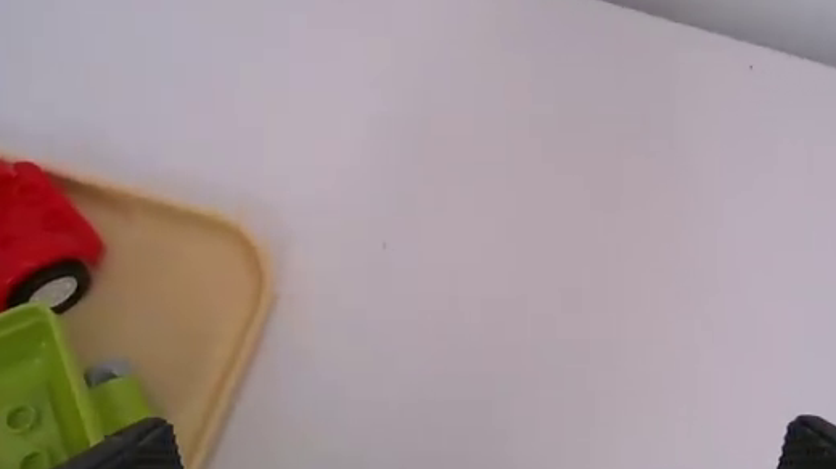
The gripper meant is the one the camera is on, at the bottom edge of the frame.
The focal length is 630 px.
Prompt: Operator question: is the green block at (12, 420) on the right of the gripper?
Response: no

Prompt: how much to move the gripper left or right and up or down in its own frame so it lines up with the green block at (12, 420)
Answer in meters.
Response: 0.152 meters left; 0.072 meters down

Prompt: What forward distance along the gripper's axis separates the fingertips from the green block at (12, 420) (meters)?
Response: 0.082 meters

